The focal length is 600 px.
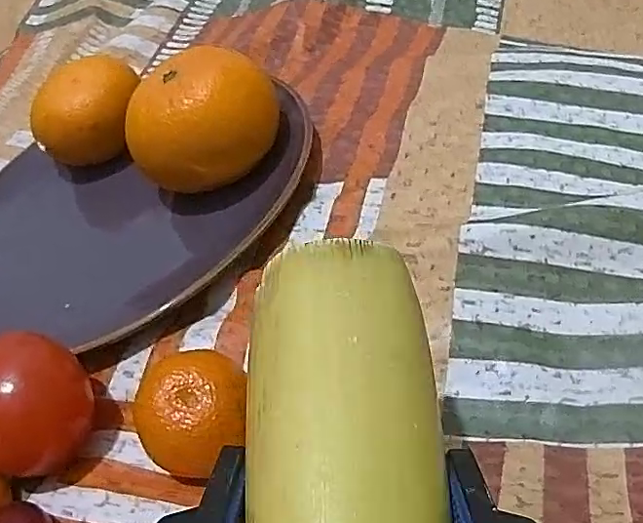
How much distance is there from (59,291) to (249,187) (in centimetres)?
9.5

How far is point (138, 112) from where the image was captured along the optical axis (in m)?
0.243

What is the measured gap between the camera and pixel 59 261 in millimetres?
263

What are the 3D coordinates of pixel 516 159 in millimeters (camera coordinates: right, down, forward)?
(79, -43, 235)

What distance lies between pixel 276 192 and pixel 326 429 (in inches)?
5.87

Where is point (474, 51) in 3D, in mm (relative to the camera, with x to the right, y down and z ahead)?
(87, -122, 325)

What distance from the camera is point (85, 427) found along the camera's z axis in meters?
0.175

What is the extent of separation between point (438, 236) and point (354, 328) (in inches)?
3.97

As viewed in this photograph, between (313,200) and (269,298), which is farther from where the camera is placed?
(313,200)

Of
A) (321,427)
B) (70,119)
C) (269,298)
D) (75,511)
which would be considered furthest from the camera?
(70,119)

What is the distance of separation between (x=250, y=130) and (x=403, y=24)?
0.588 ft

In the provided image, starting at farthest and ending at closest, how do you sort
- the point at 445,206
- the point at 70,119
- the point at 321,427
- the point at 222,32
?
the point at 222,32 > the point at 70,119 > the point at 445,206 > the point at 321,427

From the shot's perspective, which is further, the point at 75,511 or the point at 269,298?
the point at 75,511

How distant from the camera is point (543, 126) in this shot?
0.822 feet

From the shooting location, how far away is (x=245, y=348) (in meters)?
0.195

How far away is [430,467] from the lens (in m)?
0.095

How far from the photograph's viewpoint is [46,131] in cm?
28.6

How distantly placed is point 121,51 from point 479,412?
0.338 m

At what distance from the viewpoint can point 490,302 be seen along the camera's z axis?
0.188 meters

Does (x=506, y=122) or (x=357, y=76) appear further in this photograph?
(x=357, y=76)

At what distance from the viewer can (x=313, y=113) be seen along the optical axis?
0.957ft

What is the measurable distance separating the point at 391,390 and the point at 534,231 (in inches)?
4.57

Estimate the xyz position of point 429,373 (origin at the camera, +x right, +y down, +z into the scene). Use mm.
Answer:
(20, 21, 111)
